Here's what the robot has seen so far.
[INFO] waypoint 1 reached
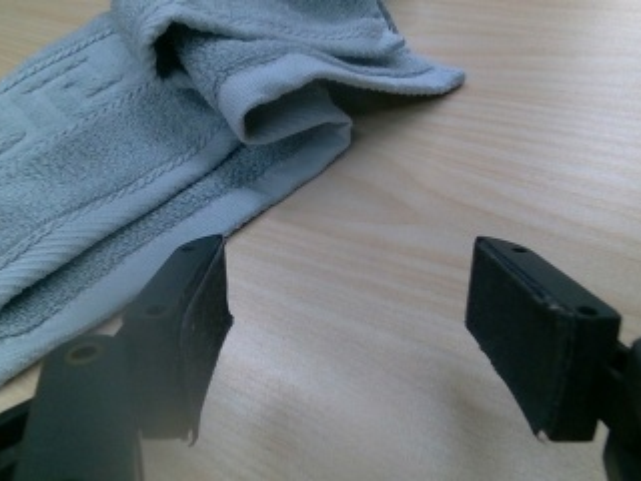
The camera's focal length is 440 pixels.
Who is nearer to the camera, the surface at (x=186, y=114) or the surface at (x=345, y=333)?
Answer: surface at (x=345, y=333)
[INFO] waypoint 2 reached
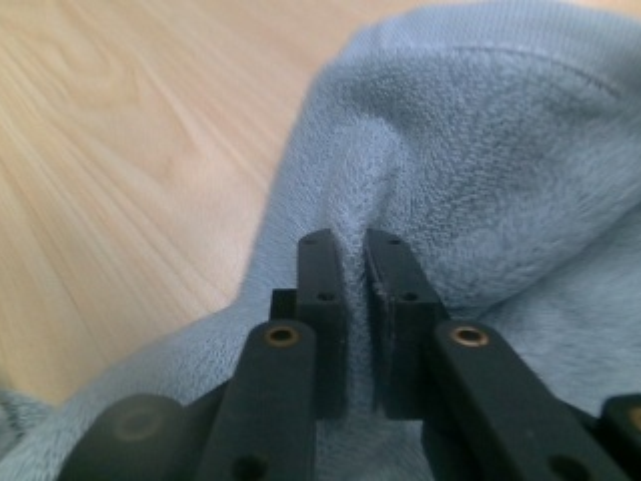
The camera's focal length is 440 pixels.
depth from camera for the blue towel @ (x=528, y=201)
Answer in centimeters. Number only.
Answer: 12.4
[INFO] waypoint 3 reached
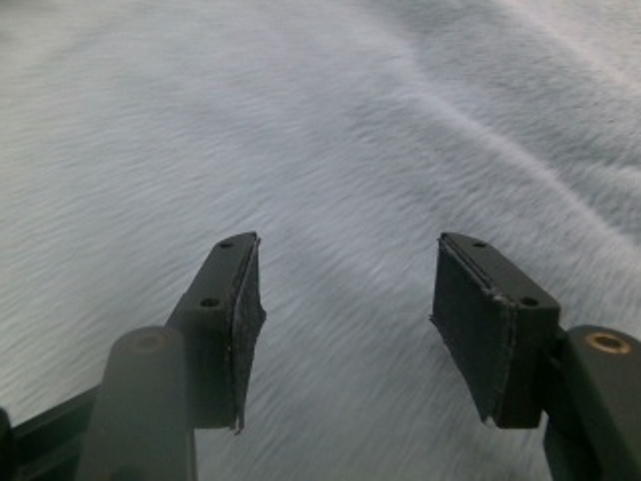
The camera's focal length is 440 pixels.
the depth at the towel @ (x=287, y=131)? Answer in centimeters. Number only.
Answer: 16.5
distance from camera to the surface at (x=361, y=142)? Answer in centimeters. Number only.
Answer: 15.9
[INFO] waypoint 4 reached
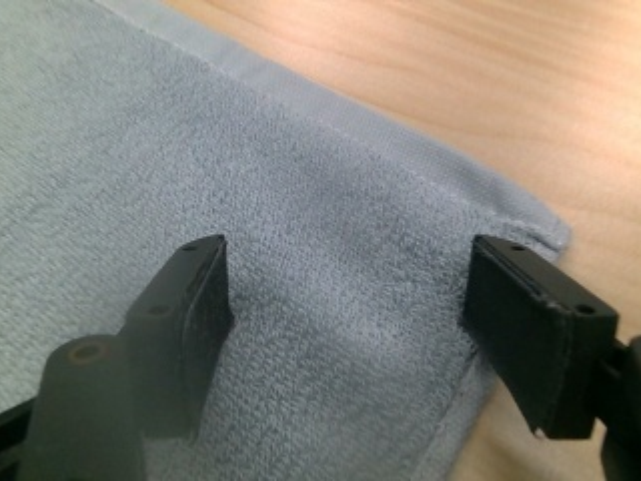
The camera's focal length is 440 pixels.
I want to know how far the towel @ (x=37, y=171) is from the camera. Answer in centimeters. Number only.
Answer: 13.0
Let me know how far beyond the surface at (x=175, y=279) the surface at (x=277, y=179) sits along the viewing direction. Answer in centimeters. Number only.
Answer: 4.3
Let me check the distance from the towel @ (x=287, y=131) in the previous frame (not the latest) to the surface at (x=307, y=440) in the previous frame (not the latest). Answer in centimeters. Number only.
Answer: 10.7
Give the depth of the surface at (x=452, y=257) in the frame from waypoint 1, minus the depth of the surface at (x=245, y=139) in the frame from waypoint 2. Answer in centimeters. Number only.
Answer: -3.9
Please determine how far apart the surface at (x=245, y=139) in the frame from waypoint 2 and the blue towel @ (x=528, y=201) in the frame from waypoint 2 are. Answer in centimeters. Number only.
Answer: 11.5
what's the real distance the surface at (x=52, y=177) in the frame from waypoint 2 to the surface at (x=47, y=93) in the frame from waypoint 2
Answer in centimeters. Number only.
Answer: 6.4
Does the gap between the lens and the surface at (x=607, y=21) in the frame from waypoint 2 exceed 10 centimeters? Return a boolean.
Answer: True
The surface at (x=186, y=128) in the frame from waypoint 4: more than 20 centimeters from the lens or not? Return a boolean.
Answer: False
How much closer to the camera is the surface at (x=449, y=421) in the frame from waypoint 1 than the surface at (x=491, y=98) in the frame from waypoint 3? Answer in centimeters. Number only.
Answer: 4.7
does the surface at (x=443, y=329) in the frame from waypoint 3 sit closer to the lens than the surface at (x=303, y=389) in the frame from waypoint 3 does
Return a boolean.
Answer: True
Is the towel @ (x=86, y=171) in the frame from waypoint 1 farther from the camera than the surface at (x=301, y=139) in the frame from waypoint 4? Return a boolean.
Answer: True
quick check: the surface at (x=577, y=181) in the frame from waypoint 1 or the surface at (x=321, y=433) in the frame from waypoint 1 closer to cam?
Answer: surface at (x=321, y=433) in the frame from waypoint 1
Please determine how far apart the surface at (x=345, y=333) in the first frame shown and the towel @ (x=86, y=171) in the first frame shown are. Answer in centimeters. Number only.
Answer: 12.4
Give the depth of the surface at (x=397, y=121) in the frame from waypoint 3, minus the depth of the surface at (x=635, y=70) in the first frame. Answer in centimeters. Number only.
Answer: -3.5
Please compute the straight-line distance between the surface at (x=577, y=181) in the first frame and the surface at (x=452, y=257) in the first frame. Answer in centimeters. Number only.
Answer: 5.9
